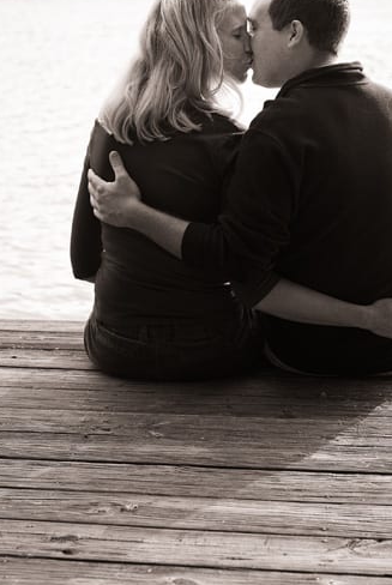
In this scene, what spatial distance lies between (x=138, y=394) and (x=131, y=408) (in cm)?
11

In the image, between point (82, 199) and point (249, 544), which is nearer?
point (249, 544)

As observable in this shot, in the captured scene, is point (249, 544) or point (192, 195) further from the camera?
point (192, 195)

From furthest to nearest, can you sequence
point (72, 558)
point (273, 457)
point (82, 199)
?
point (82, 199) → point (273, 457) → point (72, 558)

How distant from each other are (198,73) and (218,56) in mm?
69

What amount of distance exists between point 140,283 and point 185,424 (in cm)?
41

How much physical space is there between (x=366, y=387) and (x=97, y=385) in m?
0.75

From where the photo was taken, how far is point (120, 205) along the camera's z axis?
3.16m

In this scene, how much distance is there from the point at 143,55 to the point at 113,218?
44 centimetres

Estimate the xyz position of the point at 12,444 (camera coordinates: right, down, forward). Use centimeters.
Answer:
(-45, 38, 301)

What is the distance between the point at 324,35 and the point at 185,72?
1.21 feet

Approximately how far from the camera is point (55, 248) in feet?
30.0

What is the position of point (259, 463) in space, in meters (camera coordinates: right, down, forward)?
(0.15, 0.40, 2.84)

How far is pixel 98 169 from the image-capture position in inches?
130

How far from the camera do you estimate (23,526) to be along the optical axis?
2.54 meters

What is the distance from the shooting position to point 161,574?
2.31m

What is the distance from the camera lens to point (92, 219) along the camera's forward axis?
11.3 feet

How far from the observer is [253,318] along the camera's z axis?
3392 millimetres

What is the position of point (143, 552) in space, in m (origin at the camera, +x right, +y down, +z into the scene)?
(-0.10, 0.52, 2.41)

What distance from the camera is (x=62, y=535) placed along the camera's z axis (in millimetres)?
2496

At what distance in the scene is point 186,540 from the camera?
245cm

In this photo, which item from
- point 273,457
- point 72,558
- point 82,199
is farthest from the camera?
point 82,199

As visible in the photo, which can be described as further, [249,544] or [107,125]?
[107,125]
